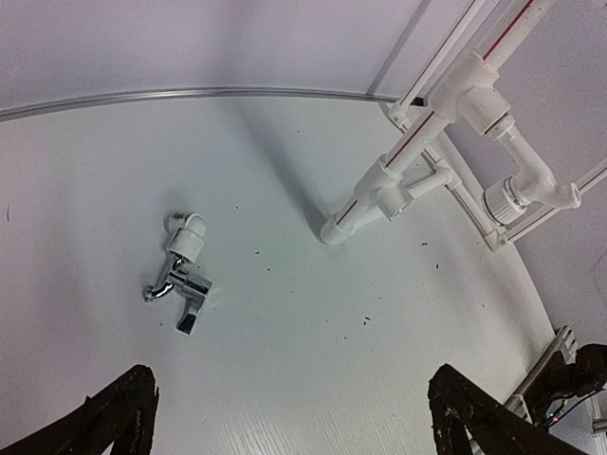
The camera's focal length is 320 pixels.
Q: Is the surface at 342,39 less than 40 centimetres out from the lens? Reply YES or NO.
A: NO
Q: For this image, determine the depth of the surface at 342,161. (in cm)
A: It's about 57.2 centimetres away.
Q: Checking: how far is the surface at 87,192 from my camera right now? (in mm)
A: Around 373 millimetres.
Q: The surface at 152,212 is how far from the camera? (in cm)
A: About 39.5 centimetres from the camera.
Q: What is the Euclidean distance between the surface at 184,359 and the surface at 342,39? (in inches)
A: It's about 24.8 inches.
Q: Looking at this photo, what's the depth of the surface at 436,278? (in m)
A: 0.511 metres from the camera.
